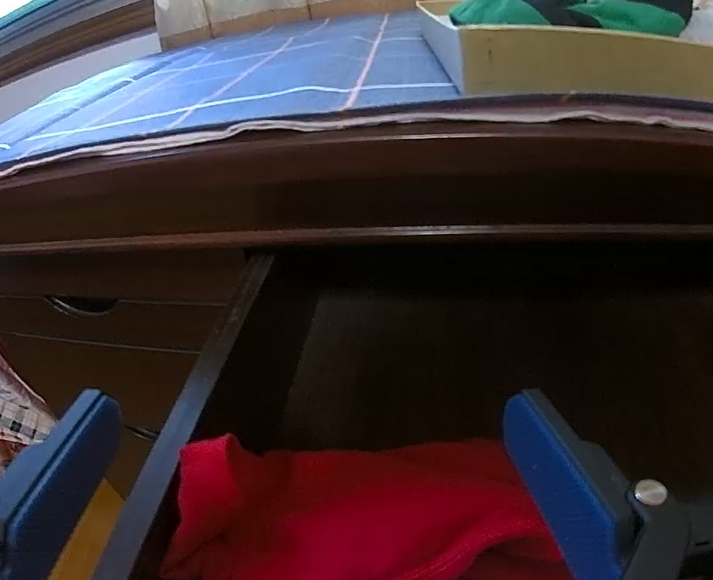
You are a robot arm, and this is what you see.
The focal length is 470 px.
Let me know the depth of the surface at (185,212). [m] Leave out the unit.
0.204
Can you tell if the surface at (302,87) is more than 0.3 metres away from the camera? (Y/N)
N
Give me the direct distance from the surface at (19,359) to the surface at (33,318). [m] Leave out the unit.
0.092
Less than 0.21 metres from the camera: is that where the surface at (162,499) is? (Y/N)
Y
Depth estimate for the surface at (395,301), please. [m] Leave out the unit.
0.318
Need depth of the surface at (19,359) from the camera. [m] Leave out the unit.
0.381
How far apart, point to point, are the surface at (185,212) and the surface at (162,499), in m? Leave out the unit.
0.129
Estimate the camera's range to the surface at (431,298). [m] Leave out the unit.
0.319
